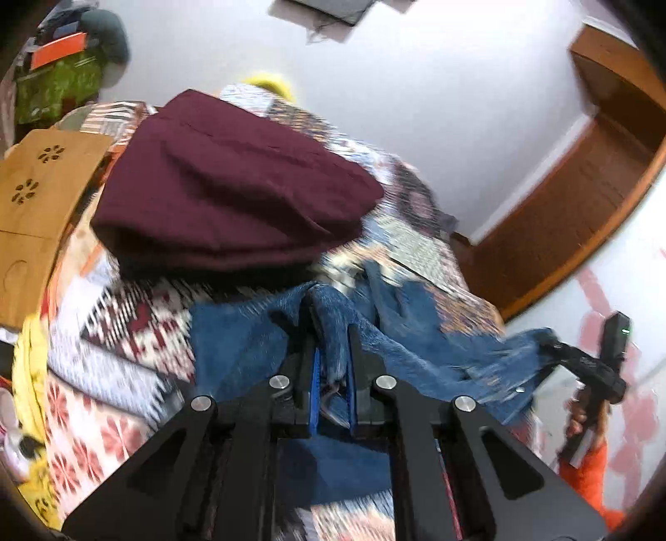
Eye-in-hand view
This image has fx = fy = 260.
Query: Which is the far one, point (286,368) or the folded maroon garment at (233,196)?
Result: folded maroon garment at (233,196)
Query: Does the photo show a patchwork bedspread?
Result: yep
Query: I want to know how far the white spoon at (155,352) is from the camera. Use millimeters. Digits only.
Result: not visible
